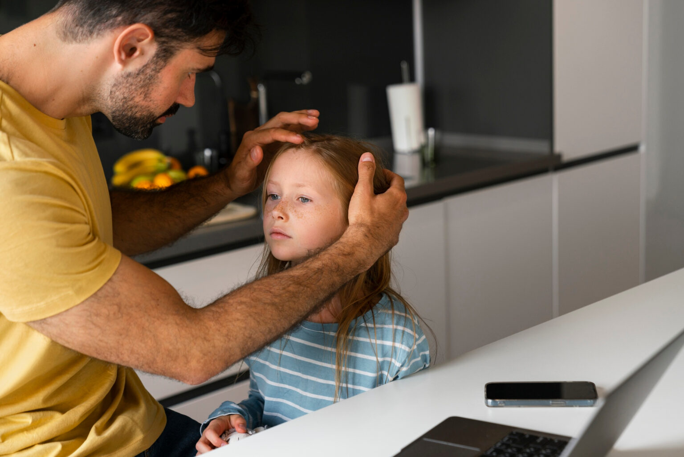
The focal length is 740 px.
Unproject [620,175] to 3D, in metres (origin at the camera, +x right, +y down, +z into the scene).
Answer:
(1.19, -0.22, 3.15)

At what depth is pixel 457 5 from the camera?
3004 mm

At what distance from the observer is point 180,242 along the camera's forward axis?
1868mm

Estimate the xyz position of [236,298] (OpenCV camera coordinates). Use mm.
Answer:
(-144, 96, 1012)

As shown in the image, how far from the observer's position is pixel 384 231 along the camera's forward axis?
1127mm

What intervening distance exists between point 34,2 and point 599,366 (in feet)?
6.20

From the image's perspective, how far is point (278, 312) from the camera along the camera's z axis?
1.01 meters

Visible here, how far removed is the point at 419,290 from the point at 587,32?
4.18 feet

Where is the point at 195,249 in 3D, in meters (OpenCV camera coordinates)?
(-0.38, 0.05, 1.90)

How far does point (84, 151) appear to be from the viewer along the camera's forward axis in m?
1.20

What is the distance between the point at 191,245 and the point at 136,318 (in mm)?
974

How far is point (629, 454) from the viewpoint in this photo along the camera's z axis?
2.68 ft

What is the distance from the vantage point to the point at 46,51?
1.05m

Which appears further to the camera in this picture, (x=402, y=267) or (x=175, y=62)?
(x=402, y=267)

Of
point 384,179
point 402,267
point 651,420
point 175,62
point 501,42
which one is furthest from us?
point 501,42

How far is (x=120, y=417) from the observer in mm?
1155

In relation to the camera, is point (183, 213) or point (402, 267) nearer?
point (183, 213)

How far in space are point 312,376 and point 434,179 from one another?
1.32m

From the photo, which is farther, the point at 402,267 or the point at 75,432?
the point at 402,267

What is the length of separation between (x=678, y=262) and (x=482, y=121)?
113 cm

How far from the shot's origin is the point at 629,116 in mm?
3148

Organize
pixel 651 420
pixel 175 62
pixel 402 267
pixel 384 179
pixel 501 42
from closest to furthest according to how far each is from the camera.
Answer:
pixel 651 420
pixel 175 62
pixel 384 179
pixel 402 267
pixel 501 42

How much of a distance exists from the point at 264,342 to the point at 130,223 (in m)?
0.57
